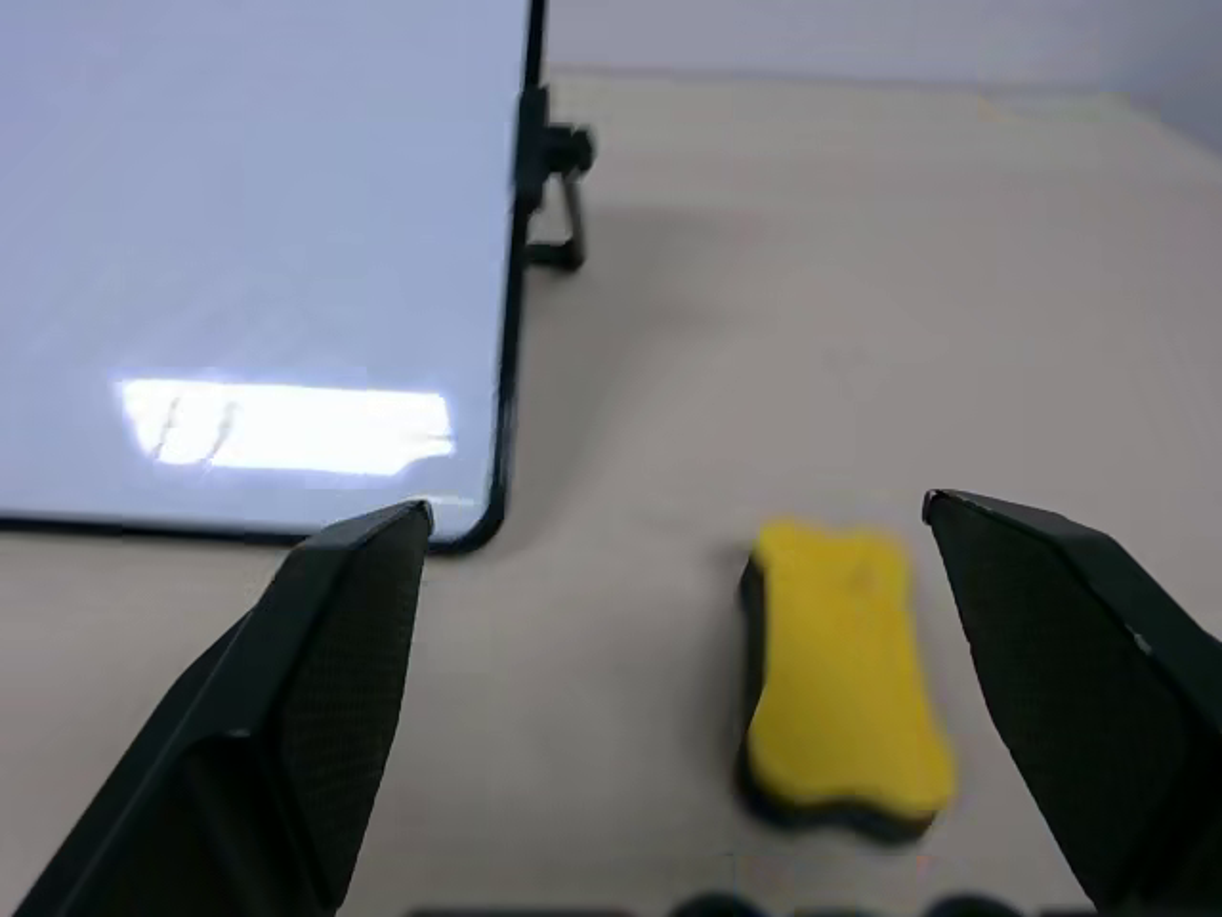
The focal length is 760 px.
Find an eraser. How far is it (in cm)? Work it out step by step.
Pixel: (841, 671)
Edge pixels: (844, 827), (851, 531)
Apparent size = sqrt((851 - 844)^2 + (827 - 531)^2) = 296 px
True size ≈ 7.2 cm
Distance = focal length * true size / apparent size = 760 * 7.2 / 296 = 18.5 cm
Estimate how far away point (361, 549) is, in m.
0.079
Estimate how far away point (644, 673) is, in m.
0.193
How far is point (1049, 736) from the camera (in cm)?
7.6
